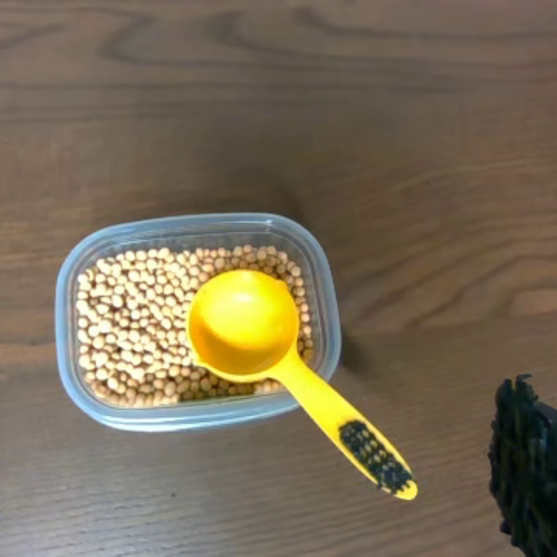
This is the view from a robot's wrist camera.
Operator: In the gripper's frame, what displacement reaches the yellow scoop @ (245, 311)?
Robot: Right: 11 millimetres, then down: 71 millimetres, then forward: 189 millimetres.
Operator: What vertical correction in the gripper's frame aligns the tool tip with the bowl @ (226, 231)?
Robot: Down: 32 millimetres.
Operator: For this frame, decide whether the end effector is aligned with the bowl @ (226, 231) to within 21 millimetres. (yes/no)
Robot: No.
